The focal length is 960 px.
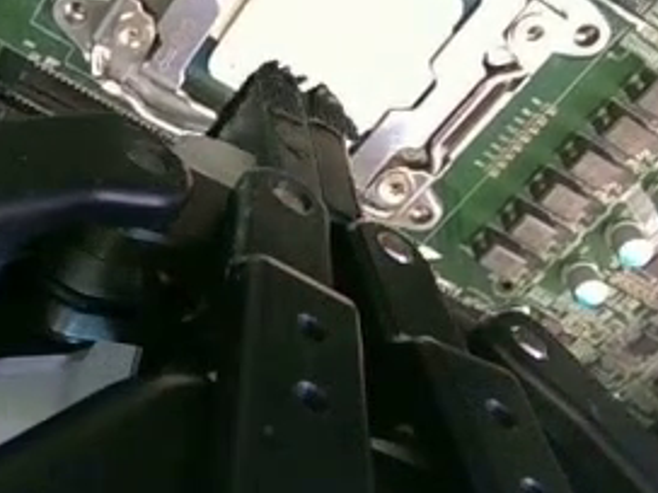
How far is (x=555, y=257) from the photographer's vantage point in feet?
0.801

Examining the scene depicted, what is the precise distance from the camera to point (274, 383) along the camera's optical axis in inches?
3.26

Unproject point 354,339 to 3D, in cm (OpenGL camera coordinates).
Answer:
(0.2, -0.9, -9.6)

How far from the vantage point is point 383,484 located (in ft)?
0.295

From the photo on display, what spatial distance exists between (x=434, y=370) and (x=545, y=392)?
0.067 feet

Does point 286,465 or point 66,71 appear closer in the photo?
point 286,465

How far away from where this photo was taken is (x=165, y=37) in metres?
0.195

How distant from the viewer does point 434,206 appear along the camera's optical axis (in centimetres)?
23.1

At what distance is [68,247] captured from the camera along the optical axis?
0.102 m

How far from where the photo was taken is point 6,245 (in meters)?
0.091

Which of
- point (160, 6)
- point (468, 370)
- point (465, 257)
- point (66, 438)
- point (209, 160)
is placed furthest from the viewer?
point (465, 257)

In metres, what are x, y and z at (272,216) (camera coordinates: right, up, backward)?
(-0.007, 0.004, -0.118)

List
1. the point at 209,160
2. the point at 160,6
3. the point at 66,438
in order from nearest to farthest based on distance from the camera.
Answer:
the point at 66,438
the point at 209,160
the point at 160,6

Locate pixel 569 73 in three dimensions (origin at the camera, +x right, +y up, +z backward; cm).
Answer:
(5.2, 3.8, -21.4)

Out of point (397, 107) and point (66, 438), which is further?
point (397, 107)

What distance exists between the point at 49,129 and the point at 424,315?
0.048 m

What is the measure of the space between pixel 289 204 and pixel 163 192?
0.071 ft

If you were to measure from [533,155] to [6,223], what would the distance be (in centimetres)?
15.8

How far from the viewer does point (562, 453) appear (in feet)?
0.362

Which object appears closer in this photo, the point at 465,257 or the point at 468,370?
the point at 468,370

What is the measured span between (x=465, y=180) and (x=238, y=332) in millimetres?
149

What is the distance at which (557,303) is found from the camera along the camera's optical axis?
25.3cm
